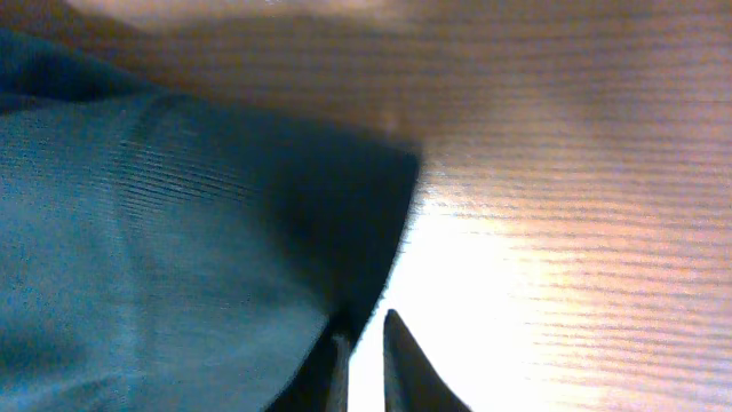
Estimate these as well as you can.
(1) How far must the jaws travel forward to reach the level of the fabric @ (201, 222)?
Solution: 2.1 inches.
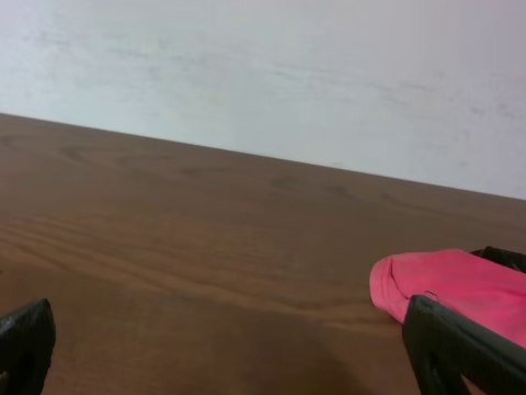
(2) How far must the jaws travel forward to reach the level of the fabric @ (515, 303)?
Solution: 6.8 inches.
